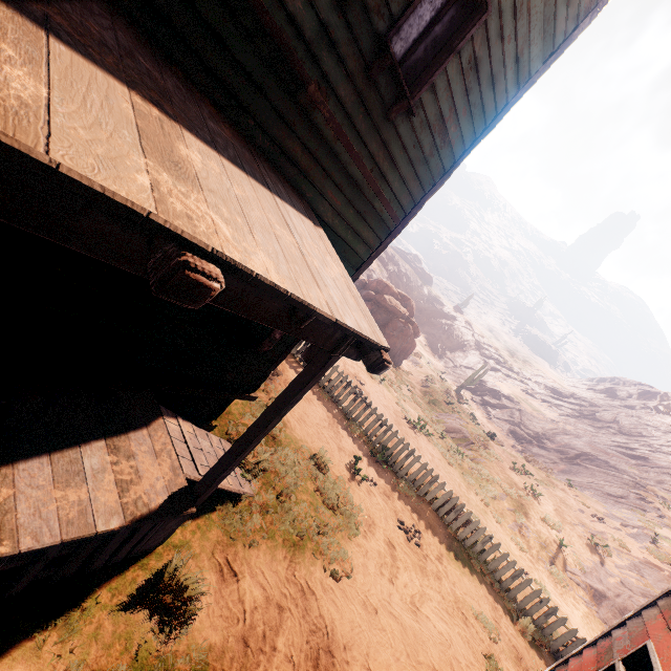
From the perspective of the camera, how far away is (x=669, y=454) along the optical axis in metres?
36.2

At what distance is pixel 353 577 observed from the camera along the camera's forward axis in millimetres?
5914

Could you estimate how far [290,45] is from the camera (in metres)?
2.99

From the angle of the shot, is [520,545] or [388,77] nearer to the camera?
[388,77]

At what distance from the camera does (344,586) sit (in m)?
5.59

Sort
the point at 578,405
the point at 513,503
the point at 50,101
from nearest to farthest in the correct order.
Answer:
1. the point at 50,101
2. the point at 513,503
3. the point at 578,405

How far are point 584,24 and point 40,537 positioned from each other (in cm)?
866

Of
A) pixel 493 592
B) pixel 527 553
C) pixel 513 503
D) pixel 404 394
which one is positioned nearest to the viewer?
pixel 493 592

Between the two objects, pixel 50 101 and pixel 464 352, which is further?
pixel 464 352

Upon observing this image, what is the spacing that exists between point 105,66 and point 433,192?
4.84 metres

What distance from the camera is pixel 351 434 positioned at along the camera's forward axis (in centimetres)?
1076

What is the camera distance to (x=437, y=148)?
15.9ft

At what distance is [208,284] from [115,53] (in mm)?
1411

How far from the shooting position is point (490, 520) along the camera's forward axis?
1334cm

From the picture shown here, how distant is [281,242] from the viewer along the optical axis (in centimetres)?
214

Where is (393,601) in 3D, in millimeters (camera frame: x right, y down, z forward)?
(1072, 4899, 6184)

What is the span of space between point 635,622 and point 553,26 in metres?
7.56

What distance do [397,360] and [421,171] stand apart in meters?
25.7

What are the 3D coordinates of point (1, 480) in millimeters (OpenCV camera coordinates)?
(-2615, 1137, 2627)

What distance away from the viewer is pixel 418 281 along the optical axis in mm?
63469

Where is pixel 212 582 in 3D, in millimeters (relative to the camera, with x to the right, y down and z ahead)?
(-1516, 3039, 4129)

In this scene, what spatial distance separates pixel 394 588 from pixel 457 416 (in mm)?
17417

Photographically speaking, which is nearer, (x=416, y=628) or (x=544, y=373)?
(x=416, y=628)
